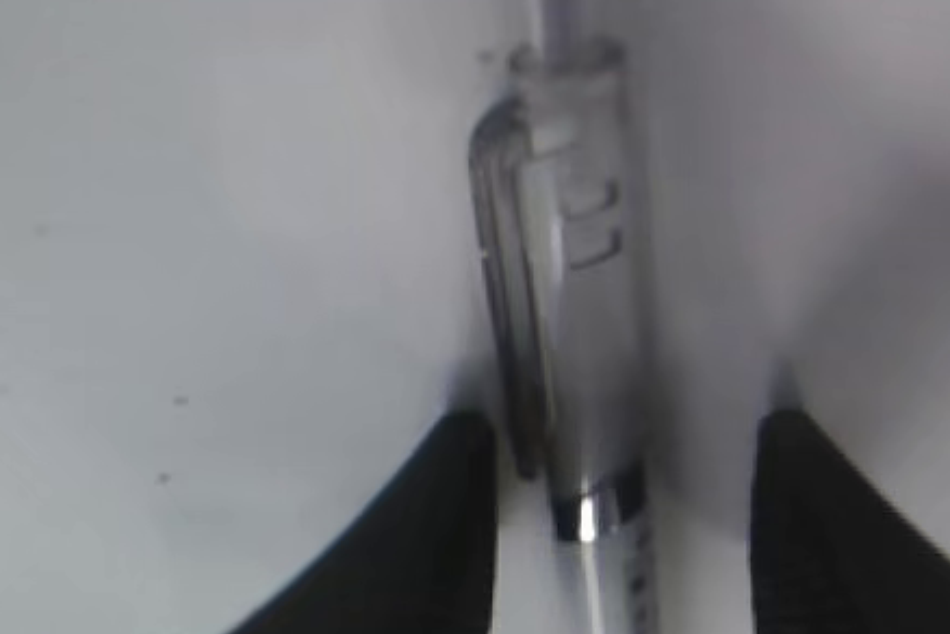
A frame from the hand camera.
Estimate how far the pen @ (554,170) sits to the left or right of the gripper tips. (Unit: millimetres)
7 mm to the left or so.
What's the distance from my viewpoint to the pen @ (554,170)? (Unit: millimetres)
The depth is 95 mm.
